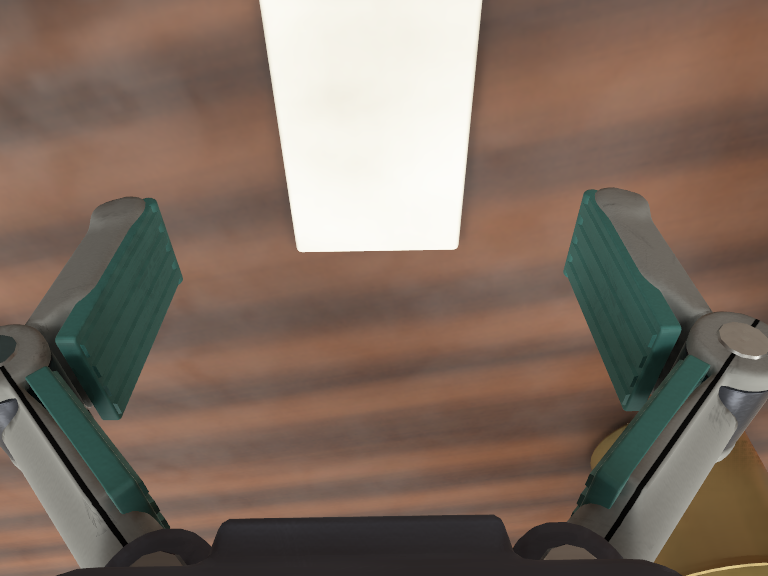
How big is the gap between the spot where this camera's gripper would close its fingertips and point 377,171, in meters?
0.055

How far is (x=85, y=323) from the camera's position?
0.099 m

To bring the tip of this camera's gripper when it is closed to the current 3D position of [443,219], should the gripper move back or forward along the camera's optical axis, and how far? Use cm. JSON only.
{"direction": "forward", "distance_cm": 6.2}

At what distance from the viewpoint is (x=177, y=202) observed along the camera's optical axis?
198 mm

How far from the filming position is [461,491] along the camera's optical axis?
340mm

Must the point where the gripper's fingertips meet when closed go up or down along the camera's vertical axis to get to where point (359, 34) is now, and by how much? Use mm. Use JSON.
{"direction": "up", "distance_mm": 57}

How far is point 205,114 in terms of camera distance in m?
0.176

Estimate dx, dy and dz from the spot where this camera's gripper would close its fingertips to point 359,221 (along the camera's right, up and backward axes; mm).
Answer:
(-6, 10, -62)

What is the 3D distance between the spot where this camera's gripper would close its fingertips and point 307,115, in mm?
57

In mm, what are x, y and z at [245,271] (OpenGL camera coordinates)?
(-54, 6, -220)

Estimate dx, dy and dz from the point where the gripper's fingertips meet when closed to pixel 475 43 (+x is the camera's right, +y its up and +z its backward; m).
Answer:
(0.029, 0.055, -0.022)

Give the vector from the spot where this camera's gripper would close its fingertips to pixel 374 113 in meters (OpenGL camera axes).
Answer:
(0.000, 0.040, -0.035)

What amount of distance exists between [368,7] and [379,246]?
3.21 inches

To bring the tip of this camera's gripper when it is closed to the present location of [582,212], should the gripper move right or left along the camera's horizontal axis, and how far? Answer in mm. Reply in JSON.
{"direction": "right", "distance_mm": 48}

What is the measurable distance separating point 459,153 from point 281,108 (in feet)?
0.188

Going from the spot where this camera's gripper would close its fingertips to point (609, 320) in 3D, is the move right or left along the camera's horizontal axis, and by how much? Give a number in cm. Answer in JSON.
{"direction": "right", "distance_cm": 4.9}

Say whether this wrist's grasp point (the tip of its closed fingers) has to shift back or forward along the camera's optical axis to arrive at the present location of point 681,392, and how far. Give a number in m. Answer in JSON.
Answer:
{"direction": "back", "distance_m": 0.051}

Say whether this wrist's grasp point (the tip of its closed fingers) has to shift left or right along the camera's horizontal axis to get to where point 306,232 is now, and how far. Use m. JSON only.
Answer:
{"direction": "left", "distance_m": 0.025}

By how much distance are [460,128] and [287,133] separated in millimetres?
54

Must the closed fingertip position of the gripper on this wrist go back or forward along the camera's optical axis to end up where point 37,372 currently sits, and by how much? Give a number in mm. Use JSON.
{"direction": "back", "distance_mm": 46}
